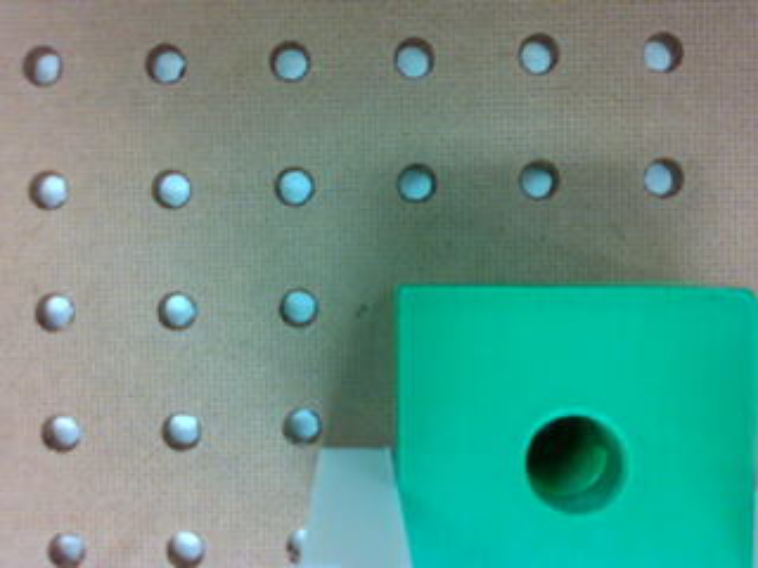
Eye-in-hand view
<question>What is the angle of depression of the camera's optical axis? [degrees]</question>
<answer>87 deg</answer>
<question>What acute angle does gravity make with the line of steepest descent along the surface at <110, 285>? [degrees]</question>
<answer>90 deg</answer>
